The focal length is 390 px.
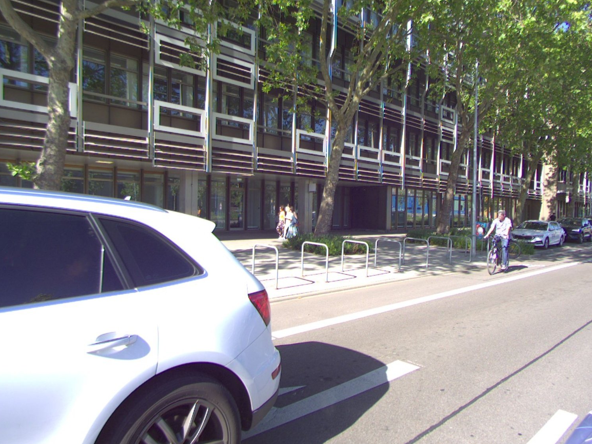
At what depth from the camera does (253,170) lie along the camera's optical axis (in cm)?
1956

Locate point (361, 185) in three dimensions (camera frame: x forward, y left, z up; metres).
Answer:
(29.02, -4.84, 2.62)

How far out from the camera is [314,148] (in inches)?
884

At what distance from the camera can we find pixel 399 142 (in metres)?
28.4

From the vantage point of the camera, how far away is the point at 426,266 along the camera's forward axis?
39.5ft

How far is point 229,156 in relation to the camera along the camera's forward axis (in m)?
17.6

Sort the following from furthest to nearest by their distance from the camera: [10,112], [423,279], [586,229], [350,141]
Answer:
[586,229] → [350,141] → [10,112] → [423,279]

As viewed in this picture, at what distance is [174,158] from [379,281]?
10066mm

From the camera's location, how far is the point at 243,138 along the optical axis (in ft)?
58.6

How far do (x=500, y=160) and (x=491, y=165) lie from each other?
164 inches

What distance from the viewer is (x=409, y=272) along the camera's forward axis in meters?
10.7

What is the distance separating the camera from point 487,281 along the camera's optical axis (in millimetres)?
9471

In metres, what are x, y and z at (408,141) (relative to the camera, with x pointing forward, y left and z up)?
(29.19, -8.37, 5.74)

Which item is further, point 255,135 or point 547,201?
point 547,201

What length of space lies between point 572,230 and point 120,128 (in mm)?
26680

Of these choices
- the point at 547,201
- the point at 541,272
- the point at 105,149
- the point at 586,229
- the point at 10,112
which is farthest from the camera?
the point at 547,201

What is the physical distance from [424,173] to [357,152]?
303 inches

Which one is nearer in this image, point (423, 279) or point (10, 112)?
point (423, 279)

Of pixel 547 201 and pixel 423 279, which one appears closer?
pixel 423 279

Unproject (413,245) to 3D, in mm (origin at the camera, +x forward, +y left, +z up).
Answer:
(18753, -5566, -1045)

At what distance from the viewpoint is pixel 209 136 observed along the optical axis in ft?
54.4

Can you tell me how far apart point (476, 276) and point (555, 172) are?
4418 centimetres

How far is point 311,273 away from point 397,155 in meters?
20.1
